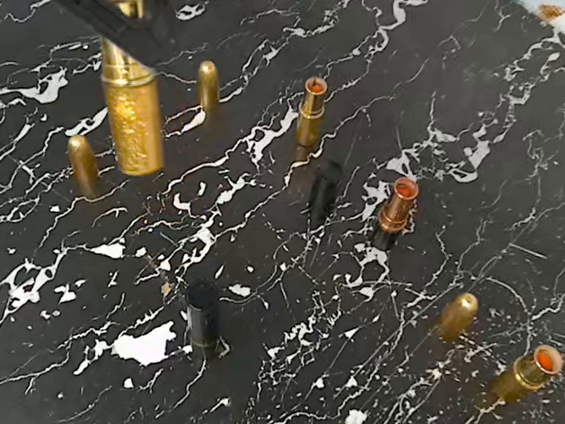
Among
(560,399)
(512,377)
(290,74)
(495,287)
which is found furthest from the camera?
(290,74)

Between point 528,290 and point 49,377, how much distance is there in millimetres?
343

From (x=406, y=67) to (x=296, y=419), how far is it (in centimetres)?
31.7

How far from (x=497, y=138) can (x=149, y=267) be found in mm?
310

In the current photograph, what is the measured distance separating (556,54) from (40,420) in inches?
20.99

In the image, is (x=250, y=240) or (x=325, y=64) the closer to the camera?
(x=250, y=240)

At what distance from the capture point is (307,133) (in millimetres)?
463

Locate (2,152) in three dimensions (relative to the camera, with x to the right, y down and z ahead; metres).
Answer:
(-0.224, -0.044, 0.445)

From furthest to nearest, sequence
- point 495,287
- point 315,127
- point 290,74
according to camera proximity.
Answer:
point 290,74 → point 315,127 → point 495,287

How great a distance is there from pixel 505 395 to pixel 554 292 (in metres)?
0.09

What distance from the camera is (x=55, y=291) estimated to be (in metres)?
0.39

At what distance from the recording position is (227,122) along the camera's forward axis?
48.1cm

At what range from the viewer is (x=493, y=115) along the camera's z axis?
0.51 m

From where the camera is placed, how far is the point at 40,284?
39.3 centimetres

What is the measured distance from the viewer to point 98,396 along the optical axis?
35.9 cm

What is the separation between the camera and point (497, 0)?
58.9 cm

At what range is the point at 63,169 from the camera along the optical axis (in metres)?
0.44

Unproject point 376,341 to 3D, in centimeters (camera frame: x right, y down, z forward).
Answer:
(6.4, 8.4, 39.7)

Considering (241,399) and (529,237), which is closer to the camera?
(241,399)

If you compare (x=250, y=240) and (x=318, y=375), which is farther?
(x=250, y=240)

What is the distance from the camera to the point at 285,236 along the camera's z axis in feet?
1.42

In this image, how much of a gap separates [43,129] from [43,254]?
0.11 meters

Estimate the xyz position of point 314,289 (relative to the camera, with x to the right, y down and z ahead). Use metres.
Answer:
(0.022, 0.053, 0.412)
